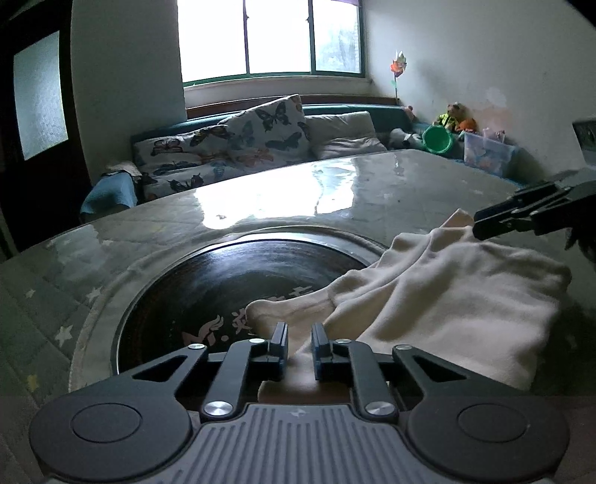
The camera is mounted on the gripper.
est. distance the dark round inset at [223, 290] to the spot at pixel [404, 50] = 10 ft
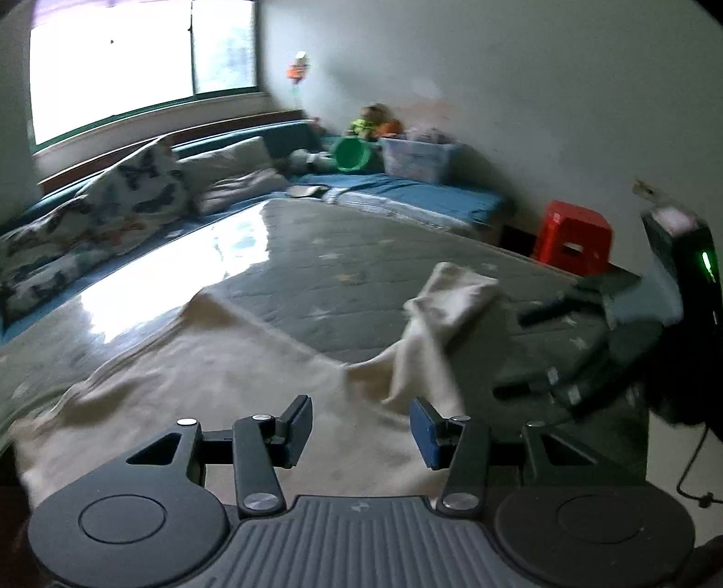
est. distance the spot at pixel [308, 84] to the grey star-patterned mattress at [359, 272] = 8 ft
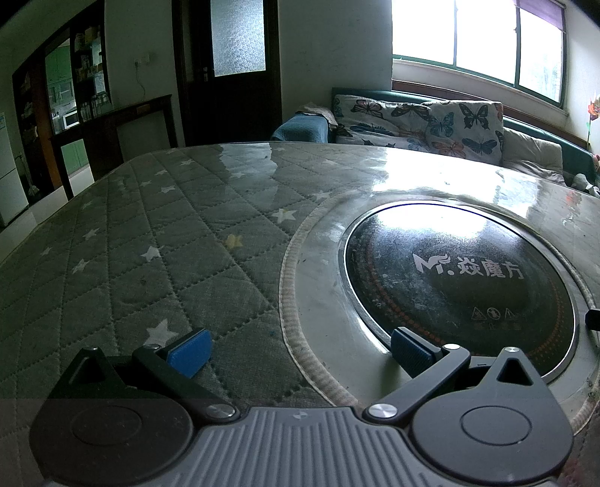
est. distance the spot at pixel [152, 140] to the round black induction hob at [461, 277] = 9 ft
